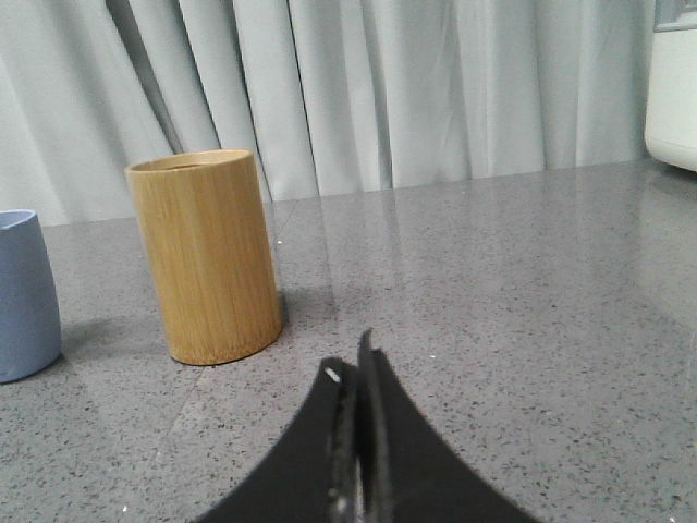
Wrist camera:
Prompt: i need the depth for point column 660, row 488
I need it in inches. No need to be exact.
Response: 8 inches.

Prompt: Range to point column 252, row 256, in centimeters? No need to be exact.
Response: 35 centimeters.

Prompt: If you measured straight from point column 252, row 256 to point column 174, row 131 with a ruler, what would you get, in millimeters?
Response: 476 millimeters.

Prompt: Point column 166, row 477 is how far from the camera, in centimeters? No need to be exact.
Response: 26 centimeters.

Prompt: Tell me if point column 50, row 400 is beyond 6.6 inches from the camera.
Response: Yes.

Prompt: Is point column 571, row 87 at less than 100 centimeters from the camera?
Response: Yes.

